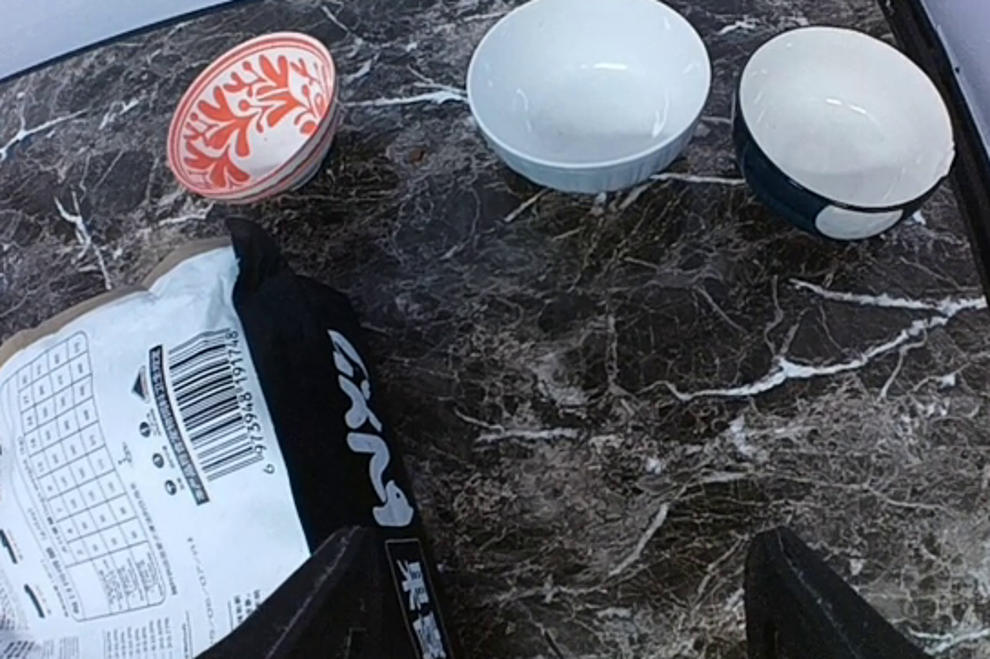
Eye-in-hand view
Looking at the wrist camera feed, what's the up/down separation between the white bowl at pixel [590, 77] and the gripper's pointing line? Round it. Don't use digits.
Up by three centimetres.

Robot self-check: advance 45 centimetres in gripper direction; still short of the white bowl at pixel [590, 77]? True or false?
False.

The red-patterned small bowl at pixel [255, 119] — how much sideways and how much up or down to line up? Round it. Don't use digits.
Left by twenty centimetres, up by zero centimetres.

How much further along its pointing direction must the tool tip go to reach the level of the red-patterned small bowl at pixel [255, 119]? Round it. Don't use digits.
Thirty centimetres.

